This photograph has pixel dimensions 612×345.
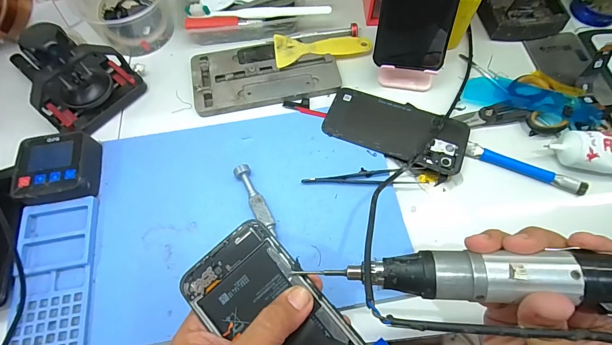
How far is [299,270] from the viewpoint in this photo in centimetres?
23.6

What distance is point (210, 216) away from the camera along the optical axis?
1.137ft

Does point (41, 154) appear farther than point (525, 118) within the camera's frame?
No

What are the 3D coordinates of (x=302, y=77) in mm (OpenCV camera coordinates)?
(-5, -118, 416)

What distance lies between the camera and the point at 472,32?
1.480 ft

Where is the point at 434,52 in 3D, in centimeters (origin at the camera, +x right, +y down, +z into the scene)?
(14.2, -13.2, 37.0)

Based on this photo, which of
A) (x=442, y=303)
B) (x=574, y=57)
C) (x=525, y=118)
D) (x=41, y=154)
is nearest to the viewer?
(x=442, y=303)

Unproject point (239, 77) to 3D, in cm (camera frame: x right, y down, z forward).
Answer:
(-8.2, -11.8, 41.5)

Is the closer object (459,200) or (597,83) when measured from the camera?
(459,200)

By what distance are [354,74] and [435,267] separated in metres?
0.285

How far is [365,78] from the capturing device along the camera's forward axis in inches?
16.77

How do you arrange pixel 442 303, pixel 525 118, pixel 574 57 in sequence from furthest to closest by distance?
pixel 574 57 → pixel 525 118 → pixel 442 303

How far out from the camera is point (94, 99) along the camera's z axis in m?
0.379

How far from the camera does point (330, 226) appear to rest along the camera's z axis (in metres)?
0.343

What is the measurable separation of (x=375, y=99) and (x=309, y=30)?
14.2cm

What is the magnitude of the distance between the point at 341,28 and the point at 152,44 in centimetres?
25.7

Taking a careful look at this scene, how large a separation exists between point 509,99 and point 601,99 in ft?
0.391

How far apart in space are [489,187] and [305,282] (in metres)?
0.247

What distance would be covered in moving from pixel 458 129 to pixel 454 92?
0.185 feet

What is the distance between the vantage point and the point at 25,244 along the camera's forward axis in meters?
0.331

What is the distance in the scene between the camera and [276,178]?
365 millimetres

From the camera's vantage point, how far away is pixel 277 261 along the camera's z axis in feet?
0.778

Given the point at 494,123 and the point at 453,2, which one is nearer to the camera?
the point at 453,2
